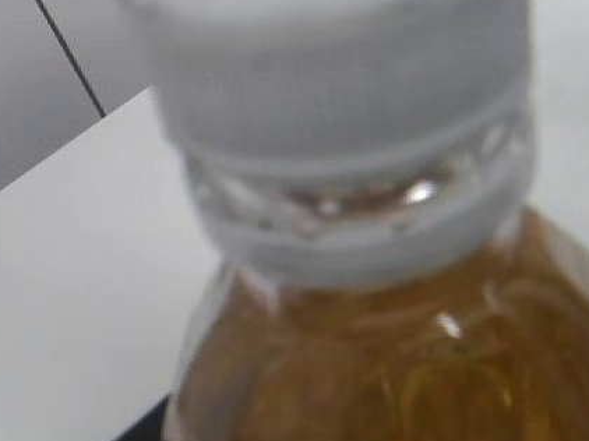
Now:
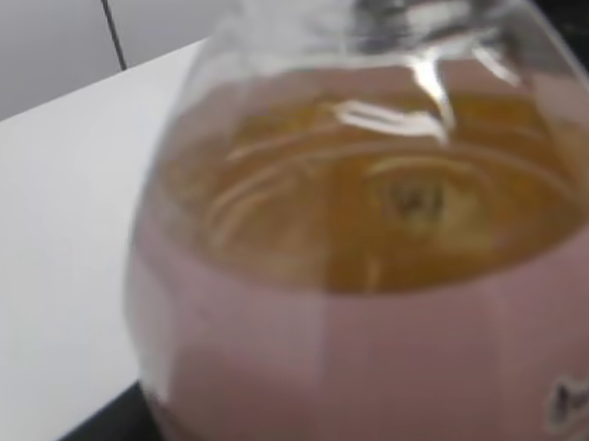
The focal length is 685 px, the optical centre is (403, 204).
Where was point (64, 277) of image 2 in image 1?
[87, 357]
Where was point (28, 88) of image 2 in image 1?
[13, 154]
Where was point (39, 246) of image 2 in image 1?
[56, 329]
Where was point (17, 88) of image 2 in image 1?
[2, 157]
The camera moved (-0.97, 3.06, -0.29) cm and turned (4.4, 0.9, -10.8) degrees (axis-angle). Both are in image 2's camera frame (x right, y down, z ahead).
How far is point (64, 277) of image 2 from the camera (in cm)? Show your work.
In image 1: (87, 357)
Lens distortion: small
Corrected for the turn = (87, 357) rotated by (-4.4, -0.9, 10.8) degrees = (40, 349)
Shift in y = 349 - 277 = 72 px
Pixels from centre = 349 - 204 = 145 px
Depth = (focal length * move down - pixels from centre * move ahead) / shift = (685 * 3.06 - 145 * (-0.29)) / 72 = (2096.1 - (-42.05)) / 72 = 2138.15 / 72 = 29.7 cm
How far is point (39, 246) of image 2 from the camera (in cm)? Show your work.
In image 1: (56, 329)
Lens distortion: small
Corrected for the turn = (56, 329) rotated by (-4.4, -0.9, 10.8) degrees = (15, 315)
Shift in y = 315 - 246 = 69 px
Pixels from centre = 315 - 204 = 111 px
Depth = (focal length * move down - pixels from centre * move ahead) / shift = (685 * 3.06 - 111 * (-0.29)) / 69 = (2096.1 - (-32.19)) / 69 = 2128.29 / 69 = 30.8 cm
